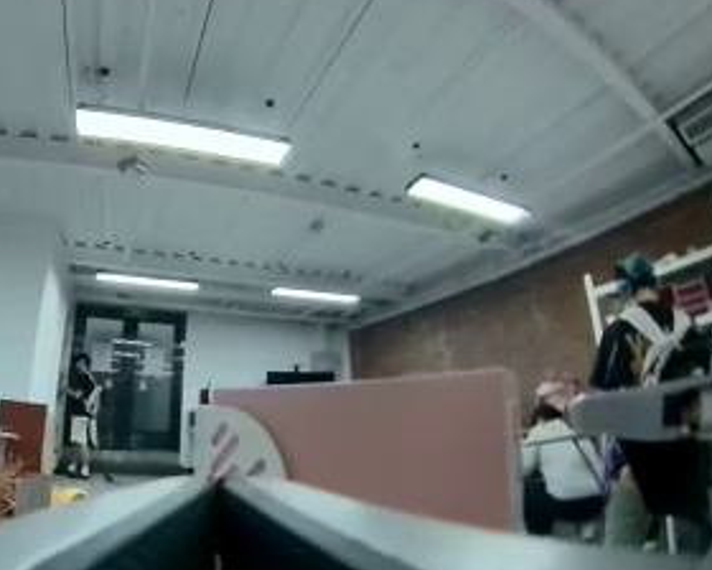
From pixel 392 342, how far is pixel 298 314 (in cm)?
143.5

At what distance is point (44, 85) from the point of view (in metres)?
1.605

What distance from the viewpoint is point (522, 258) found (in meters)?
4.576

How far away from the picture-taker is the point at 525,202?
12.853 feet

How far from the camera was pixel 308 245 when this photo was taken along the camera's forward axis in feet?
14.370

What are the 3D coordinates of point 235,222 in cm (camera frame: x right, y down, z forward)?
(-116.2, -63.0, 365.0)

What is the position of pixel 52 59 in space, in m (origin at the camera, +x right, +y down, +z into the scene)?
(-1.552, -1.306, 1.471)

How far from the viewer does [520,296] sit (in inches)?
181.89

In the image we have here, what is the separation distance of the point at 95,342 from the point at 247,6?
13.480 ft

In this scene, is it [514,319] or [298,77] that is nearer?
[298,77]

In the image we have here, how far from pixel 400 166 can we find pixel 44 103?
2.650 m

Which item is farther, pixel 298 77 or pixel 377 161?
pixel 377 161

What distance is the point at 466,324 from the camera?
502.1 cm

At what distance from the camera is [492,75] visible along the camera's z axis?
232.6cm

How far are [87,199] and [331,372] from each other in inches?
154.31

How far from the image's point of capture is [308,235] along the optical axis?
4.117 m

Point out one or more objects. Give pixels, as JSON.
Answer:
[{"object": "folder", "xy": [380, 444]}]

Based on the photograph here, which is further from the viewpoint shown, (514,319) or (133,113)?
(514,319)
